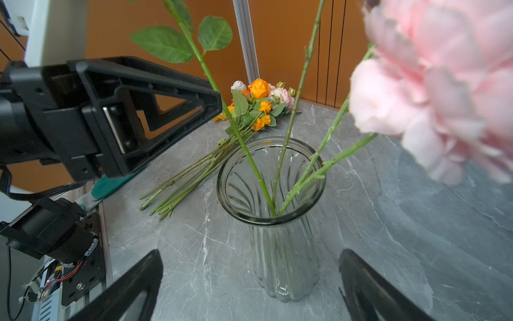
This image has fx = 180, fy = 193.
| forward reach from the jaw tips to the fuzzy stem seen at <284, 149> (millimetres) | 116 |
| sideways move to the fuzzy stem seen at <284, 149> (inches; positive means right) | 1.4 |
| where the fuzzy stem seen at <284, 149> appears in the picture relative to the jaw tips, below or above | above |
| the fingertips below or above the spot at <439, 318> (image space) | above |
